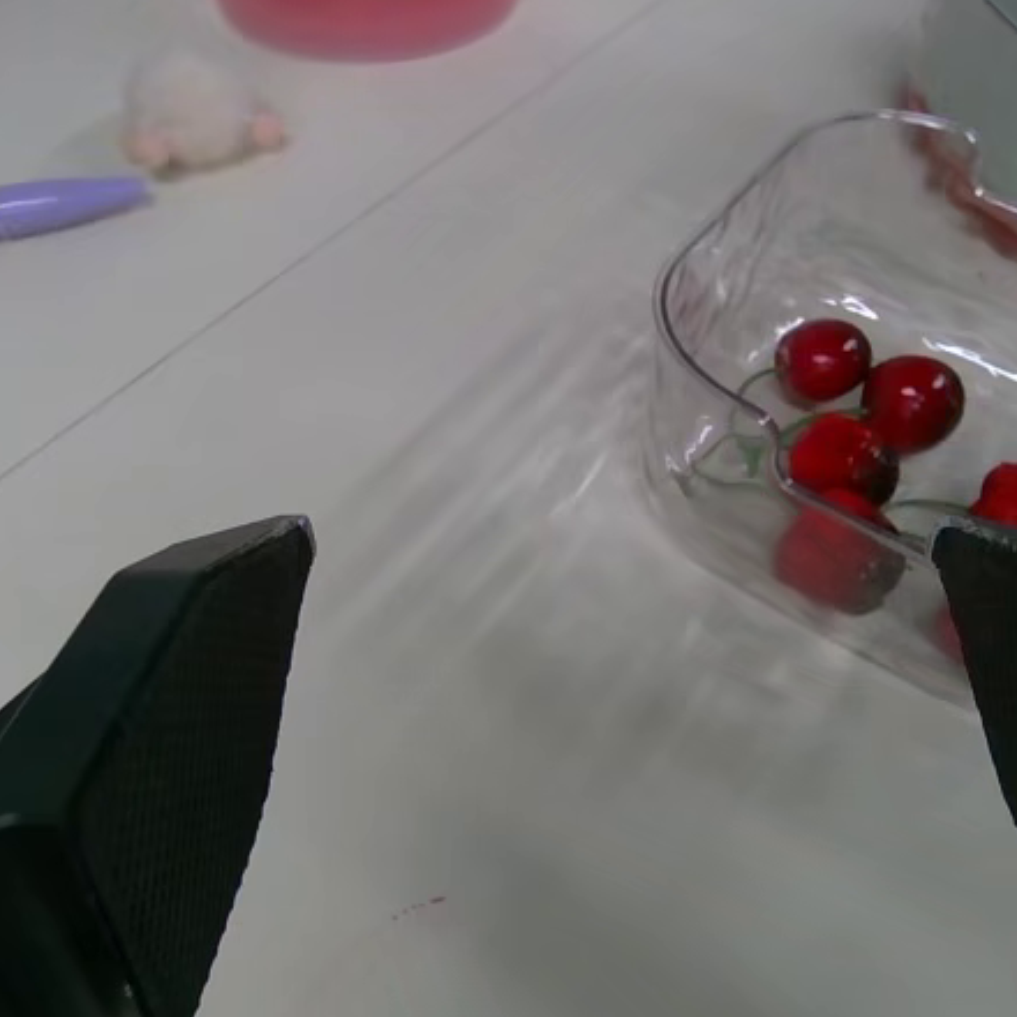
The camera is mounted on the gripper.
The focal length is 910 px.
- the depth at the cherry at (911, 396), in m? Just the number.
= 0.281
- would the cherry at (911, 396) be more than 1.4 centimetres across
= yes
